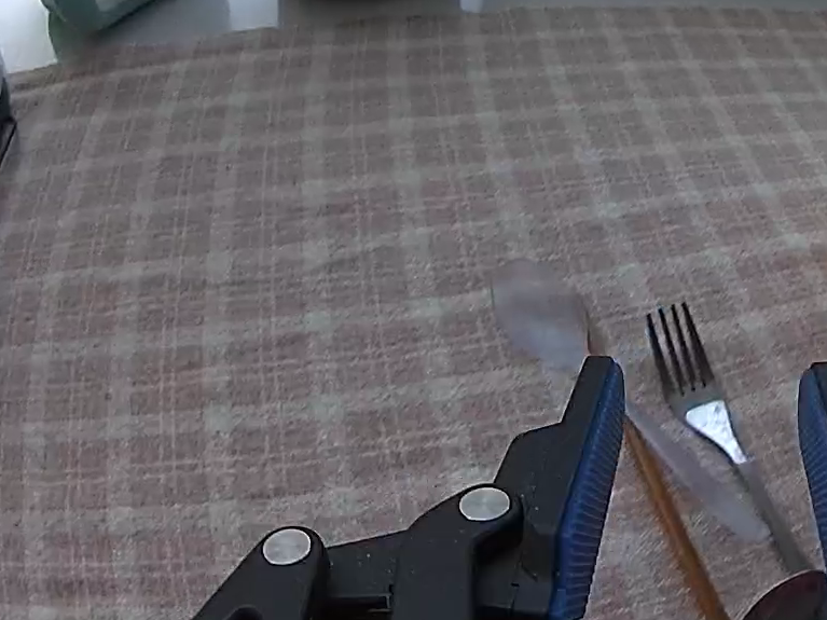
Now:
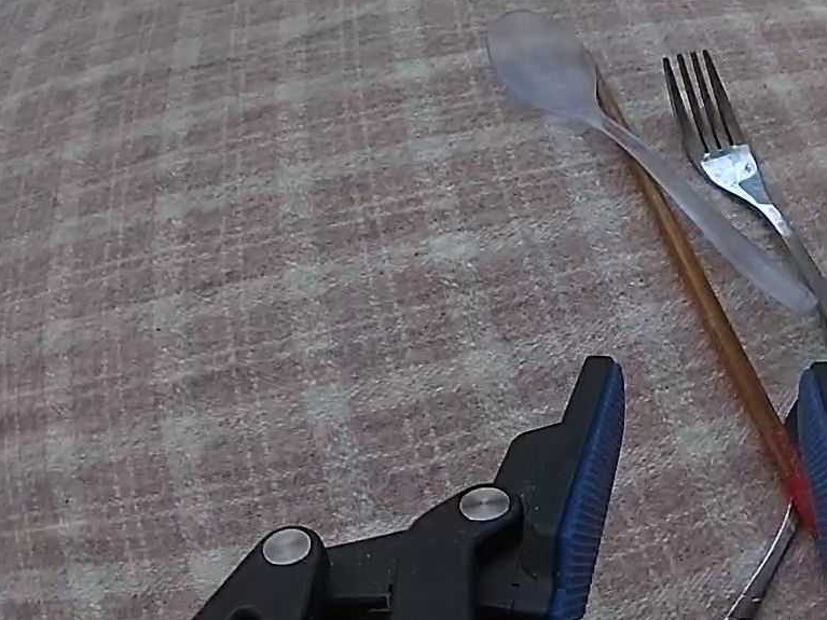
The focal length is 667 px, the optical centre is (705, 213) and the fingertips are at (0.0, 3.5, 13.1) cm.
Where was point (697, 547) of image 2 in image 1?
out of view
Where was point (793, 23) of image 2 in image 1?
[766, 255]
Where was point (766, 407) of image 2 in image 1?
[722, 616]
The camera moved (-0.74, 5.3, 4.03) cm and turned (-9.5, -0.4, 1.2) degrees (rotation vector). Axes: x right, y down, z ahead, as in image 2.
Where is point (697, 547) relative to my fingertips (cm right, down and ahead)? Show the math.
Match in image 1: out of view, so can't triangulate
Depth by eye ~ 16.6 cm
Right of the camera ~ -0.2 cm
Down from the camera ~ 9.1 cm
Offset = (right, down, depth) - fingertips = (-0.2, 9.1, 16.6) - (0.0, 3.5, 13.1) = (-0.2, 5.6, 3.5) cm
If I closed now, would that point be between the fingertips? no
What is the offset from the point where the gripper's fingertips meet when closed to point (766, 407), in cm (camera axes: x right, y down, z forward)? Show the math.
Match in image 1: (722, 616)
Lens distortion: too large to triangulate
Depth by eye ~ 19.0 cm
Right of the camera ~ 1.8 cm
Down from the camera ~ 5.7 cm
Offset = (right, down, depth) - fingertips = (1.8, 5.7, 19.0) - (0.0, 3.5, 13.1) = (1.8, 2.2, 5.9) cm
If I closed now, would that point be between the fingertips? no
